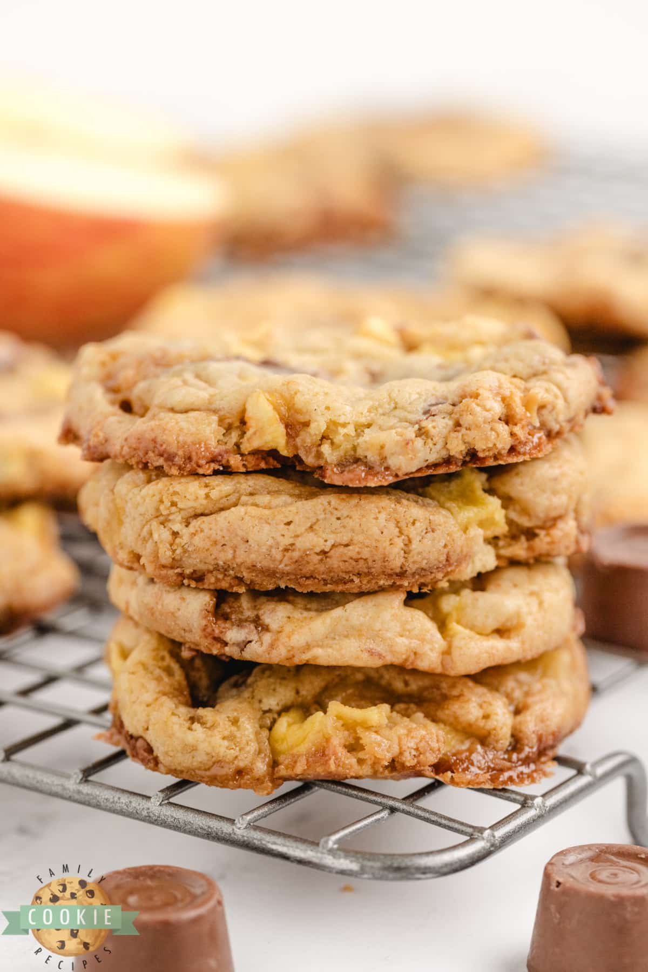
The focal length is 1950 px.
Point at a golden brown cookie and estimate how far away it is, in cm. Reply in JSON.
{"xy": [322, 410], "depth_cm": 26.0}
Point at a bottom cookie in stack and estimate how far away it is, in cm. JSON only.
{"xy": [336, 717], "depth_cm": 26.5}
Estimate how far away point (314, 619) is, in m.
0.263
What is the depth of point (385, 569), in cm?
26.0
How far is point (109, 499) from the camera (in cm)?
27.8
